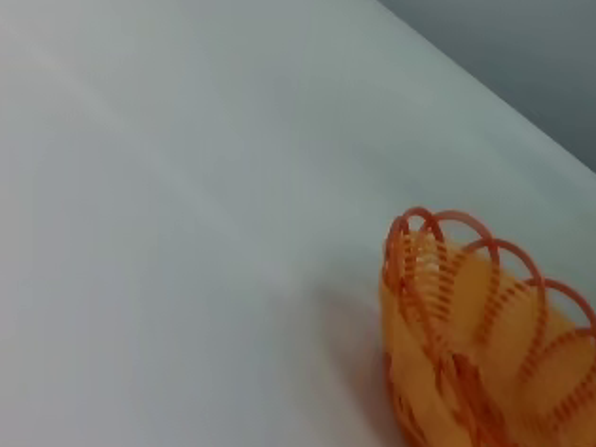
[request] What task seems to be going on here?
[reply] Unclear from this photo
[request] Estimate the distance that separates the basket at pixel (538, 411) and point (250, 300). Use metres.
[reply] 0.14
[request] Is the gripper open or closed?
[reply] Can't tell; no gripper is clearly visible
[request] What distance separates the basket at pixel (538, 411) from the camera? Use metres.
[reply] 0.50
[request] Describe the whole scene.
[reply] An orange, basket-like object with a looped rim and a yellowish-orange lining sits at the lower right, partly cut off by the edge of the photo. The rest of the view is mostly a plain, pale surface, with a darker grey area in the top right corner. The picture is somewhat blurry.
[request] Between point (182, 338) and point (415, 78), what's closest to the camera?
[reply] point (182, 338)
